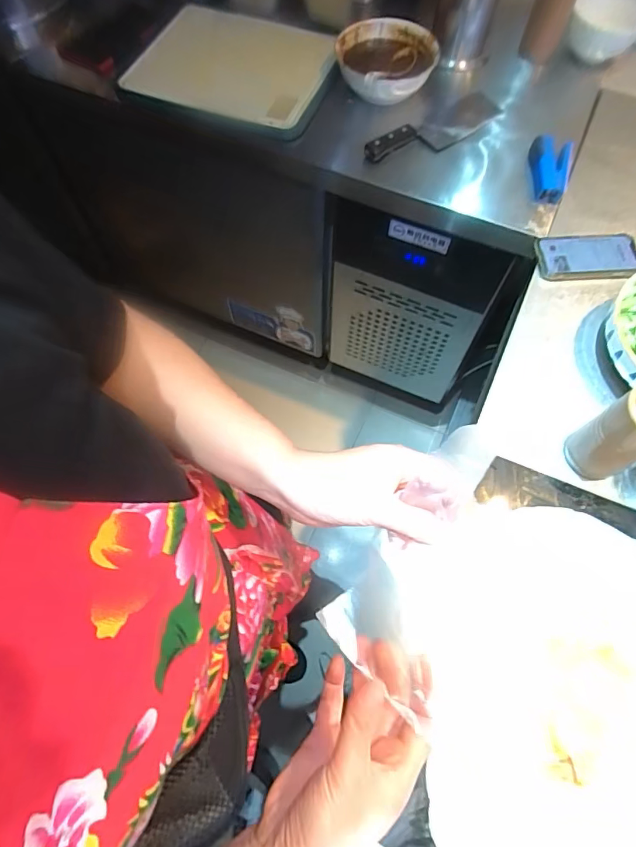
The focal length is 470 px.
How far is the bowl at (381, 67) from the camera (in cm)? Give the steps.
Opposite edges: (335, 55), (439, 55)
Actual span across the view ≈ 18.9 cm
Apparent span = 439 - 335 = 104 px
Distance = focal length · actual span / apparent span = 470 · 18.9 / 104 = 85.4 cm
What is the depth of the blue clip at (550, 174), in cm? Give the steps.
Opposite edges: (550, 136), (539, 204)
Actual span across the view ≈ 11.1 cm
Apparent span = √((550 - 539)² + (204 - 136)²) = 69 px
Distance = focal length · actual span / apparent span = 470 · 11.1 / 69 = 75.6 cm
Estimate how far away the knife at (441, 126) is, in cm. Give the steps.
Opposite edges: (368, 162), (495, 103)
Actual span across the view ≈ 24.4 cm
Apparent span = √((495 - 368)² + (162 - 103)²) = 140 px
Distance = focal length · actual span / apparent span = 470 · 24.4 / 140 = 81.9 cm
